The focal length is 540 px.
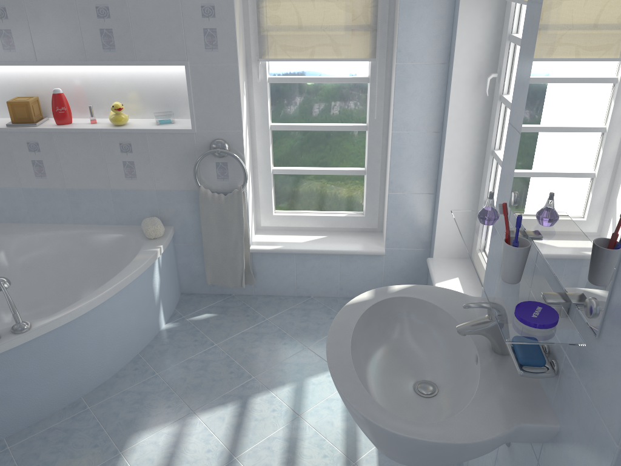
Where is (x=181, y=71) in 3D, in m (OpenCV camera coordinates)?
(-0.68, -0.85, 2.84)

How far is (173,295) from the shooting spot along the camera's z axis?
3063 mm

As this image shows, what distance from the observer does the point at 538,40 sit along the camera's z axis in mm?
1352

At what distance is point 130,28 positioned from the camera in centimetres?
258

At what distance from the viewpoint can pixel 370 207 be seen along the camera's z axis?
123 inches

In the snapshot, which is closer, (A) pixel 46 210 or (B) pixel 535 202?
(B) pixel 535 202

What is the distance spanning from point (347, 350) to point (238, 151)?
164cm

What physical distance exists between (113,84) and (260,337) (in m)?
1.57

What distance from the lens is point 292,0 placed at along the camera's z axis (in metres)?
2.63

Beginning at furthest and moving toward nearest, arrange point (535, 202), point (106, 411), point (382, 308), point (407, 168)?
1. point (407, 168)
2. point (106, 411)
3. point (382, 308)
4. point (535, 202)

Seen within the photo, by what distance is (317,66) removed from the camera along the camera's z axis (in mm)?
2795

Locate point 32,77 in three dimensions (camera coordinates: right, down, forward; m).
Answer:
(-1.50, -0.84, 2.91)

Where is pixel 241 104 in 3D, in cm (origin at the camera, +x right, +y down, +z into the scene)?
(-35, -65, 271)

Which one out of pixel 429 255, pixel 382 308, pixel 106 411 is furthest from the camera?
pixel 429 255

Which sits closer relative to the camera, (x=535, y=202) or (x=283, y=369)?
(x=535, y=202)

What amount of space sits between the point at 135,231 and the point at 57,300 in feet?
1.93

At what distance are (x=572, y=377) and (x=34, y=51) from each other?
8.93 ft

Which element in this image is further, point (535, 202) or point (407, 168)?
point (407, 168)

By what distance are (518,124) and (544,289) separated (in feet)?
1.76

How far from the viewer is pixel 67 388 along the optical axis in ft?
7.84

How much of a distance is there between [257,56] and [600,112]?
80.9 inches

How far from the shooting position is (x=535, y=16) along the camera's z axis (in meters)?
1.39

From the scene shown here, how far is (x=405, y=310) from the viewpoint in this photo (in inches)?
66.1
